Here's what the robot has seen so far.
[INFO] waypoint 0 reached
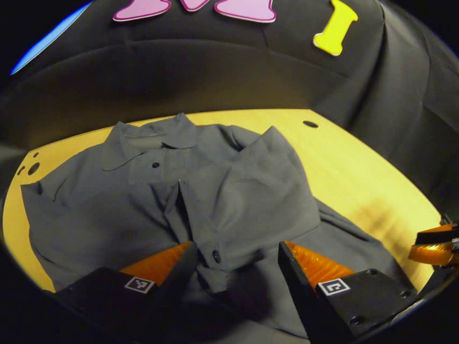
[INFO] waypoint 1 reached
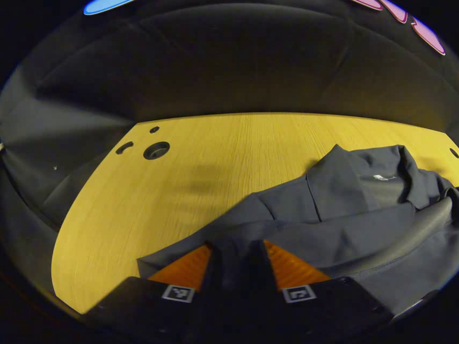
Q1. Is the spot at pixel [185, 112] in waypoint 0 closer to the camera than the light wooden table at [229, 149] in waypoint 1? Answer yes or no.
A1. no

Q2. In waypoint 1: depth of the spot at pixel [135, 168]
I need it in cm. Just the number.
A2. 26.9

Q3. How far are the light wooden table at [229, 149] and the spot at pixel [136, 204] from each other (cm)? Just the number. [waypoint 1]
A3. 16.9

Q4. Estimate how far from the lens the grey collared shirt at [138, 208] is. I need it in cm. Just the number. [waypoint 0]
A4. 20.7

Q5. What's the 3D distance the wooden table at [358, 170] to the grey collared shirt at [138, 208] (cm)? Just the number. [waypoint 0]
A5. 42.0

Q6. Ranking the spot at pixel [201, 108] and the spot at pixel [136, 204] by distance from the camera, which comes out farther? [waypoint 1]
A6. spot at pixel [201, 108]

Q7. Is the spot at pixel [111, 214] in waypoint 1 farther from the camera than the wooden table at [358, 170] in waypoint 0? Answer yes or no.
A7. no

